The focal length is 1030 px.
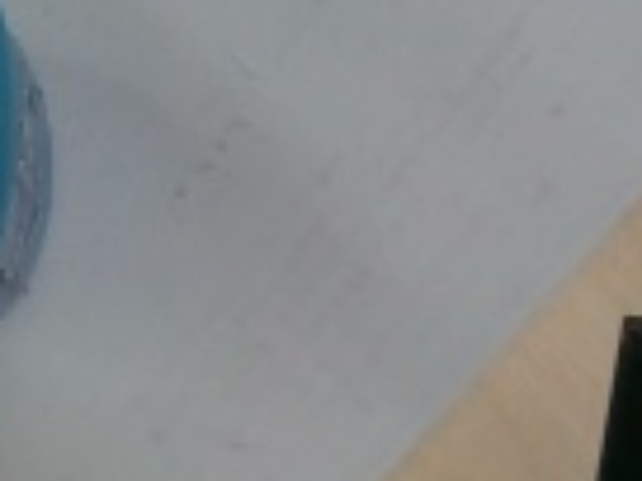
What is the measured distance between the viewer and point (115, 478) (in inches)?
13.26

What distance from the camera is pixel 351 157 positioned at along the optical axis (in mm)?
355

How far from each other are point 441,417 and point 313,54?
13.6cm

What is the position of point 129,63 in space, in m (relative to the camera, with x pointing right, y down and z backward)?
(-0.064, -0.059, -0.339)

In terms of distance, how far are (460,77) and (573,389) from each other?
11.9 centimetres

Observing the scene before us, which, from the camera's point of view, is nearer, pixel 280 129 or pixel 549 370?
pixel 280 129

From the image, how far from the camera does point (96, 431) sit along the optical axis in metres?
0.335

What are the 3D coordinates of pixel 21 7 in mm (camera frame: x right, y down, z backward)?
(-99, -77, -331)

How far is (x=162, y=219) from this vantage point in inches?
13.43

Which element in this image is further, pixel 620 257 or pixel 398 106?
pixel 620 257

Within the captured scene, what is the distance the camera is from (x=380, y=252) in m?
0.357

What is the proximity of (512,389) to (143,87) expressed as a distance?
0.169m

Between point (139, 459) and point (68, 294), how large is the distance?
0.061 meters

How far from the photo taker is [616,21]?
0.374 m

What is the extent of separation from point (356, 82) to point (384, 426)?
116mm

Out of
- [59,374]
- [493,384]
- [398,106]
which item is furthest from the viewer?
[493,384]

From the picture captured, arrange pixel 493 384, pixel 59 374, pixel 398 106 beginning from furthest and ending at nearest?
pixel 493 384 > pixel 398 106 > pixel 59 374

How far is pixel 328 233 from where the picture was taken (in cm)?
35.3

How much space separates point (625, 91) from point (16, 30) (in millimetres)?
204

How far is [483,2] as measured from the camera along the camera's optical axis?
365 millimetres

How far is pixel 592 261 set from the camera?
393 mm

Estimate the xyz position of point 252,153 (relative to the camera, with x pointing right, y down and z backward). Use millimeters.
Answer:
(-24, -29, -348)
